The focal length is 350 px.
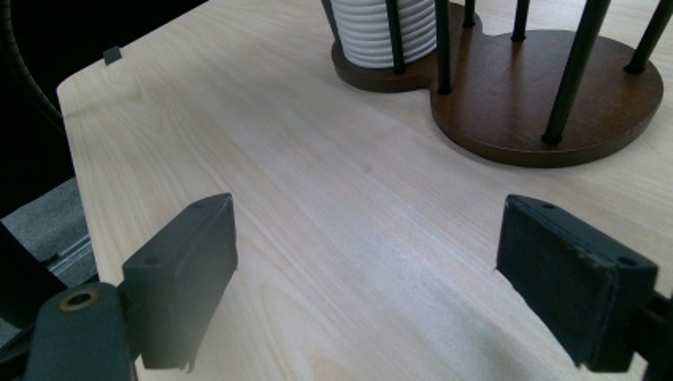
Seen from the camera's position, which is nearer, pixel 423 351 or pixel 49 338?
pixel 49 338

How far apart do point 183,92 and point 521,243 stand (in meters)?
0.304

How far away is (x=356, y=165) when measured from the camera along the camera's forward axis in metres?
0.193

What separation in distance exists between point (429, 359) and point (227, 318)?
8.8 cm

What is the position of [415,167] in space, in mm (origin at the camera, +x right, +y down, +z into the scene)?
(42, -12, 182)

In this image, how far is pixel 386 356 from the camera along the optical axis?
0.418ft

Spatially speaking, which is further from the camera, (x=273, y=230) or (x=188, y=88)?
(x=188, y=88)

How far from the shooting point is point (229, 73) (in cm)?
30.8

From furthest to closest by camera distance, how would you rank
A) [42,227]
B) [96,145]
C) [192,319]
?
1. [42,227]
2. [96,145]
3. [192,319]

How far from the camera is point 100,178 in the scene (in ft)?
0.838

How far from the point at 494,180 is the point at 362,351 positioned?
99 millimetres

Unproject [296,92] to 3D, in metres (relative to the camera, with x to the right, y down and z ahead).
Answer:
(-0.030, -0.073, 0.258)

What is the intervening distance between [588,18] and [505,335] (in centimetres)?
11.0

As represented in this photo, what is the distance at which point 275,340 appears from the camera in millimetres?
142

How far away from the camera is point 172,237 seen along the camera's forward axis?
0.245ft

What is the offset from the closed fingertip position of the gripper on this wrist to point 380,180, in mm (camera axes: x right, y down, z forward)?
(15, -12, 70)

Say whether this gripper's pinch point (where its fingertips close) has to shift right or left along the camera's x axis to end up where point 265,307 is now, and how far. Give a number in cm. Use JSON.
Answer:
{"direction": "left", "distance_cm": 4.0}

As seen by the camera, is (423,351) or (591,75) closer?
(423,351)

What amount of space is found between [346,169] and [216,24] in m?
0.306

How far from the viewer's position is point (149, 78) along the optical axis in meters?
0.348

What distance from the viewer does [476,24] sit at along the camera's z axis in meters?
0.234

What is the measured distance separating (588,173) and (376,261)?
0.102m

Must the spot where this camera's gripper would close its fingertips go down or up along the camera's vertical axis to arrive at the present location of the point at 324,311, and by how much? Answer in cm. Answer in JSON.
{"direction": "down", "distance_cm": 4.5}

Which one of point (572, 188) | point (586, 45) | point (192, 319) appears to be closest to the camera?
point (192, 319)

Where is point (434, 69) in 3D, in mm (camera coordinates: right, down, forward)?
(61, -75, 214)

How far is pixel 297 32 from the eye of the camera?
1.063 feet

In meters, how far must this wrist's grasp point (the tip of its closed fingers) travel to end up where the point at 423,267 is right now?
0.051
